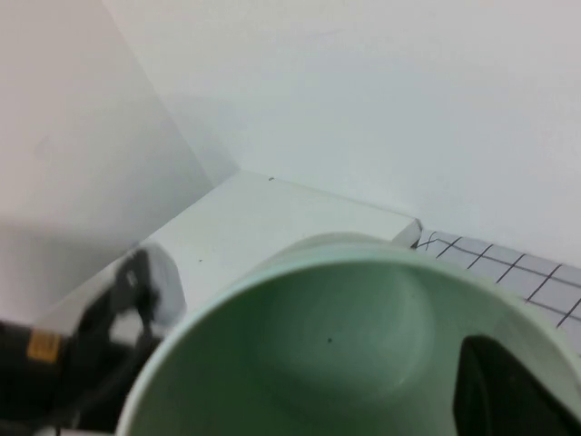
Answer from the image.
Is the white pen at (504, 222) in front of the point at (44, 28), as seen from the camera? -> no white pen visible
depth of the point at (70, 316) -> ~106.5 cm
What's the z-distance of the point at (379, 22) from the camera? -> ~59.0 cm
Checking: how far is the point at (43, 237) from the cup at (336, 346)? -> ~109.7 cm
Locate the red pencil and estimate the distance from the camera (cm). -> red pencil not visible
